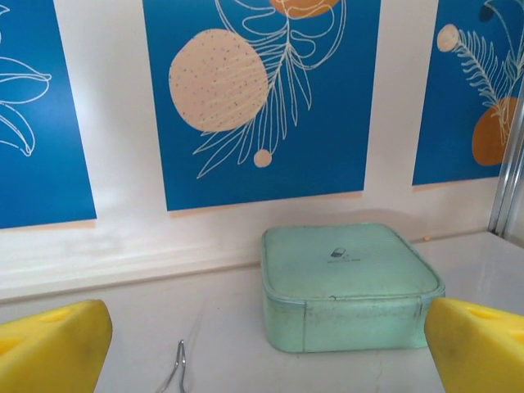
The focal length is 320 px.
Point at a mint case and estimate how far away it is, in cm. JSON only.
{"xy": [348, 283], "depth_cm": 44.8}
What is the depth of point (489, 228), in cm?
83.6
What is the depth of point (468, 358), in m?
0.08
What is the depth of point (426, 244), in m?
0.73
